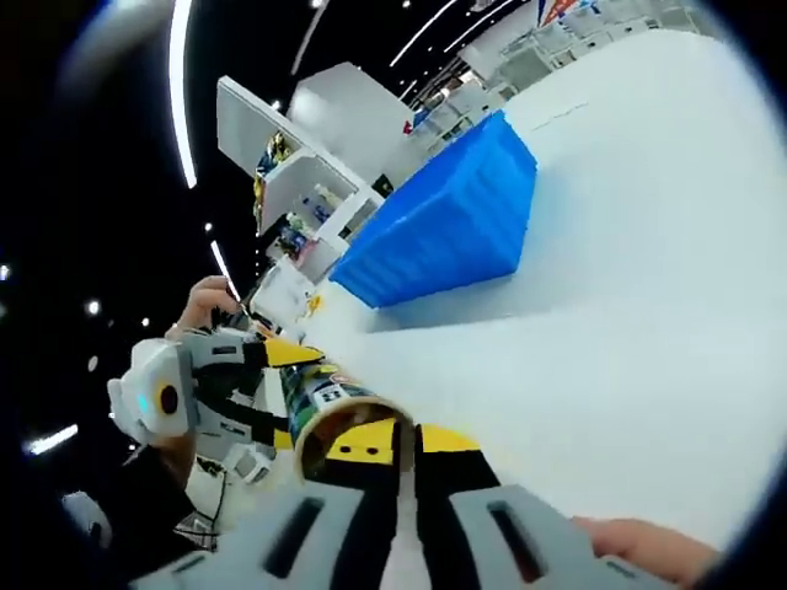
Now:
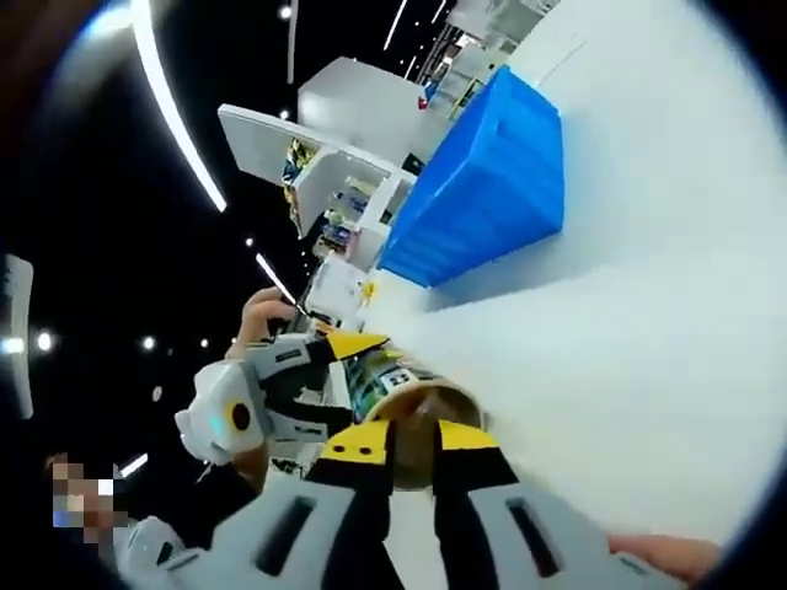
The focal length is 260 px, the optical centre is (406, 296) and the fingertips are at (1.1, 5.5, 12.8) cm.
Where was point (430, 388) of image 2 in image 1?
[363, 404]
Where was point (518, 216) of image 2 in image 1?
[477, 254]
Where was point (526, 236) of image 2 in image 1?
[482, 273]
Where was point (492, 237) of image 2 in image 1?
[448, 269]
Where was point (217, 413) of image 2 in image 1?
[146, 391]
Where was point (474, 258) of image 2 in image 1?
[426, 286]
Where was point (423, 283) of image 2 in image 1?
[371, 303]
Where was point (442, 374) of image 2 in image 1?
[375, 392]
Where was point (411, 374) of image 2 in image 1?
[343, 390]
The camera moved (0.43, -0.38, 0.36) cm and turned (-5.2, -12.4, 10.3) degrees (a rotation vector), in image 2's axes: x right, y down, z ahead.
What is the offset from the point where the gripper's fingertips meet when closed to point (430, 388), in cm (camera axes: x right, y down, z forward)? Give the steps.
Match in image 1: (363, 404)
Lens distortion: too large to triangulate
Depth ≈ 12.6 cm
Right of the camera ≈ 1.2 cm
Down from the camera ≈ 4.7 cm
From the fingertips = (right, down, depth) - fingertips = (1.2, 4.7, 12.6) - (1.1, 5.5, 12.8) = (0.1, -0.8, -0.2) cm
Between the fingers? yes
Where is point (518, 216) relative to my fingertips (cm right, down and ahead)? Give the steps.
Match in image 1: (477, 254)
Lens distortion: too large to triangulate
Depth ≈ 14.2 cm
Right of the camera ≈ 6.8 cm
Down from the camera ≈ -4.8 cm
From the fingertips = (right, down, depth) - fingertips = (6.8, -4.8, 14.2) - (1.1, 5.5, 12.8) = (5.7, -10.3, 1.4) cm
Between the fingers? no
